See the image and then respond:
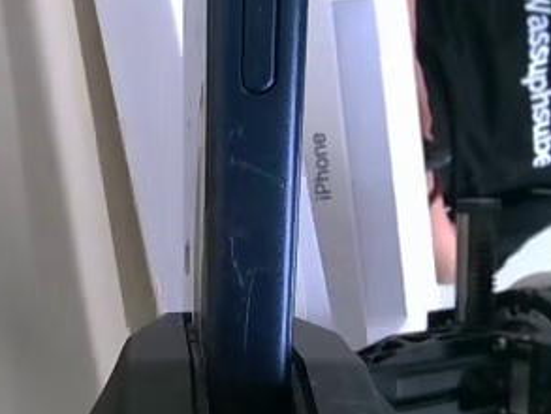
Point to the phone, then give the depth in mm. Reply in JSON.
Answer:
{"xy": [254, 98], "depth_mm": 76}

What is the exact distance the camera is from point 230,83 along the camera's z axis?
0.075 metres

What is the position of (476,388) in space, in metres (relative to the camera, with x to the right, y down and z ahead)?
(0.068, 0.062, 0.260)

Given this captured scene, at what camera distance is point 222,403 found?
0.245ft

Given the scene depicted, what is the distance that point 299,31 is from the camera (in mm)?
77

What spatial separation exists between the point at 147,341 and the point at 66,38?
12.2 centimetres

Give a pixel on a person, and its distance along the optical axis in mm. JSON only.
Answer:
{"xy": [514, 25], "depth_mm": 1064}

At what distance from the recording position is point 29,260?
6.39 inches

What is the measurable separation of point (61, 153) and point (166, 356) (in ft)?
0.358

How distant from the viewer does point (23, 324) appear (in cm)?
15.8

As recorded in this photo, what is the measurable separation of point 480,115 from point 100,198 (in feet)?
3.103

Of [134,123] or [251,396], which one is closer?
[251,396]

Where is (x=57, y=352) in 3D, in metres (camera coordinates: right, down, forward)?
(-0.052, 0.035, 0.169)

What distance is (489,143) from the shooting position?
1079mm

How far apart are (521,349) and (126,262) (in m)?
0.133

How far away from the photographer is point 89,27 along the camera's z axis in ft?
0.632

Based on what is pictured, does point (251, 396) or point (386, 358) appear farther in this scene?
point (386, 358)

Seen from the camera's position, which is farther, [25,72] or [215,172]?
[25,72]

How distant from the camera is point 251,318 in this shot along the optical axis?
75 mm
